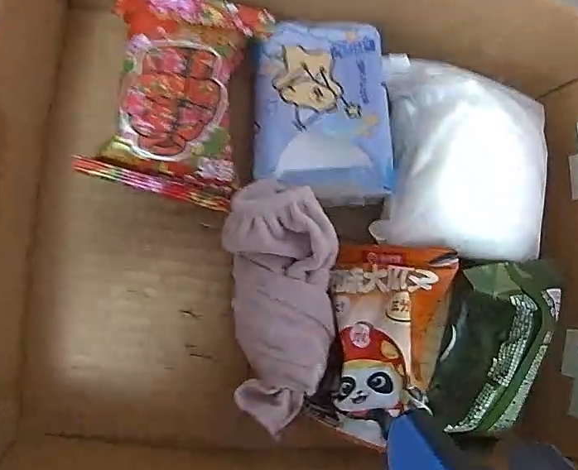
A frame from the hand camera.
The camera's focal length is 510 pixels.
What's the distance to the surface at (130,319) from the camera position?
24.3 centimeters
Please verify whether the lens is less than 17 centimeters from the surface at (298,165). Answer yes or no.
no
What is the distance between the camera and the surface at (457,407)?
25.4 centimeters
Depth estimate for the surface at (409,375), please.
22.7 centimeters
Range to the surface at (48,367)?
22.8 centimeters
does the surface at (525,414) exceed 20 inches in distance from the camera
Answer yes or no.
no
